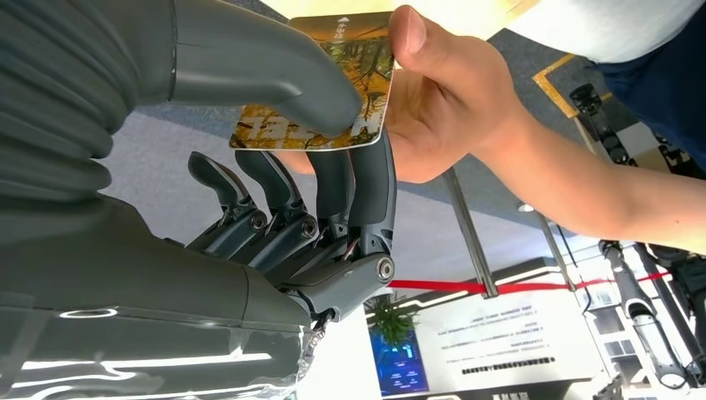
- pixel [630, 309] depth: 149.6 cm
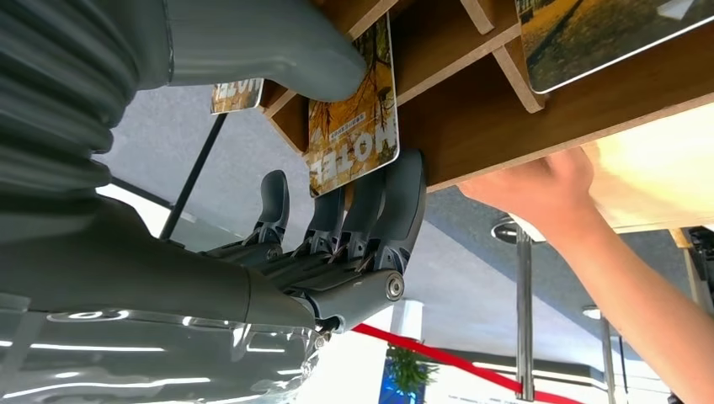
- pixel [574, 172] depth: 32.8 cm
